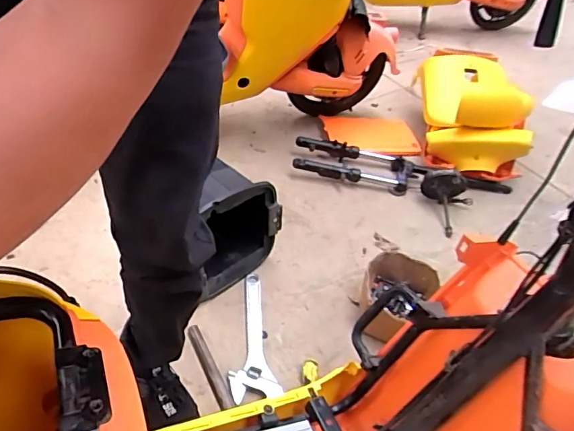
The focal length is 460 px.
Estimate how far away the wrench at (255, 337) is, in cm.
99.4
